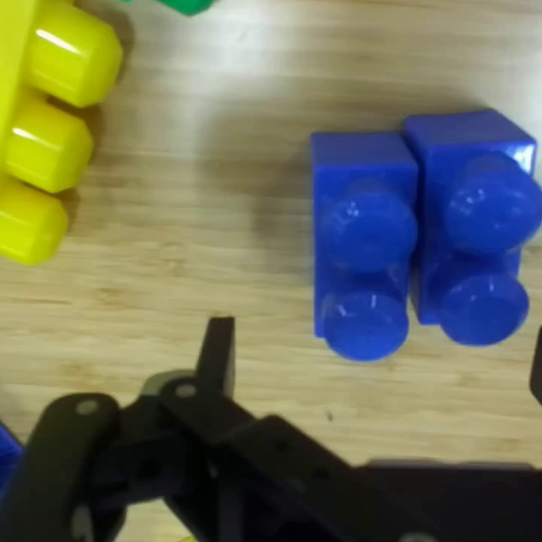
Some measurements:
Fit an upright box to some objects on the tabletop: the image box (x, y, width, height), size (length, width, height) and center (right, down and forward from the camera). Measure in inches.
blue toy block: [311, 132, 108, 229]; [2.2, 1.2, 2.4]; [1.1, -0.5, 7.2] in

